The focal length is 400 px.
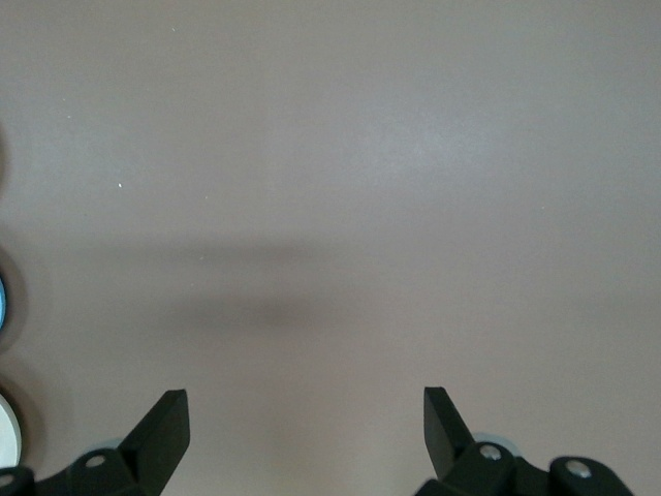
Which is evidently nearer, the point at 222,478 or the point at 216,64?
the point at 216,64

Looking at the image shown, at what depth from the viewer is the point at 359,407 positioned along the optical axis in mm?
571

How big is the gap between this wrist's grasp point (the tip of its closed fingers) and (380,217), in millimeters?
386

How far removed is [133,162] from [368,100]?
1.048 ft

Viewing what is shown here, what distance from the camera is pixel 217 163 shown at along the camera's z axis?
1.724ft

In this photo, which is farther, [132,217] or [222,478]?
[222,478]

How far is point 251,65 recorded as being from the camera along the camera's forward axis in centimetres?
50.5

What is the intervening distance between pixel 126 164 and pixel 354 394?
444mm

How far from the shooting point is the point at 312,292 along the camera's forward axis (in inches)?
21.57

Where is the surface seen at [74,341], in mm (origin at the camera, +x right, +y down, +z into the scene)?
(-372, 132, 570)

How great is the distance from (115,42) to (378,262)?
1.455ft

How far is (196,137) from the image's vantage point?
0.521 meters

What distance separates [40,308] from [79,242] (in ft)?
0.380

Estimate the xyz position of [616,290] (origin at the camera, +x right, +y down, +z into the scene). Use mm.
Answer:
(381, 56, 533)

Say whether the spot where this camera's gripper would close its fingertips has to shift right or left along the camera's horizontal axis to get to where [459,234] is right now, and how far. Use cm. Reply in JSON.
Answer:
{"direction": "right", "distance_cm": 17.7}

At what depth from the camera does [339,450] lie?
1.912 feet

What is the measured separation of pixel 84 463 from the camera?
0.334ft

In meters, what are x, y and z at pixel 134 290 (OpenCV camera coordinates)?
(-0.277, 0.058, 0.556)

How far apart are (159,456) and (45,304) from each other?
565 mm

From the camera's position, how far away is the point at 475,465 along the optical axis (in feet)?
0.326

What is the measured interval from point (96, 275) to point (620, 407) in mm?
758

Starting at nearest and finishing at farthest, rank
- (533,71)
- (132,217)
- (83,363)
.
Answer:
1. (533,71)
2. (132,217)
3. (83,363)

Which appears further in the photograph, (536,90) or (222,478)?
(222,478)

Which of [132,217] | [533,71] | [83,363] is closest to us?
[533,71]

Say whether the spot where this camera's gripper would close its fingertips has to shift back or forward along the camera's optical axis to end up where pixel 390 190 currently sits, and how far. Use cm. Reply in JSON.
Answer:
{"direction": "forward", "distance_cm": 35.9}

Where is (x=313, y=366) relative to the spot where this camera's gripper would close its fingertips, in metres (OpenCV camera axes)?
(-0.017, 0.105, 0.400)

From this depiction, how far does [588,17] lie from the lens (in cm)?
48.3
